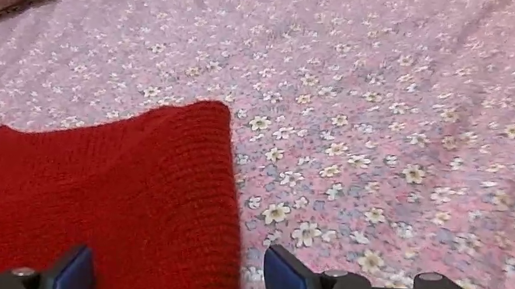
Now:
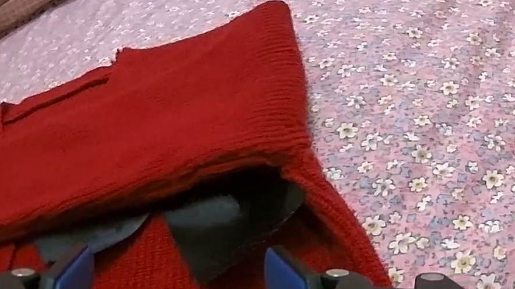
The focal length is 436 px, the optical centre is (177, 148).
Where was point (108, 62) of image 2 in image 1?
out of view
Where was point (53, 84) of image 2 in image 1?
out of view
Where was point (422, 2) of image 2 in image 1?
[423, 117]
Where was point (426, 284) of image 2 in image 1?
on the gripper
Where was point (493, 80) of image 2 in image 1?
out of view
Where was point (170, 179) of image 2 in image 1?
out of view
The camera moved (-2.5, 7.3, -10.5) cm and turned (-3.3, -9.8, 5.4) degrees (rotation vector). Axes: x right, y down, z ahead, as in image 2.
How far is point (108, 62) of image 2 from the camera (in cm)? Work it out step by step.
Match in image 1: out of view, so can't triangulate
Depth by eye ≈ 43.9 cm
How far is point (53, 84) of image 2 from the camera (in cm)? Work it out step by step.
Match in image 1: out of view, so can't triangulate
Depth by eye ≈ 45.5 cm
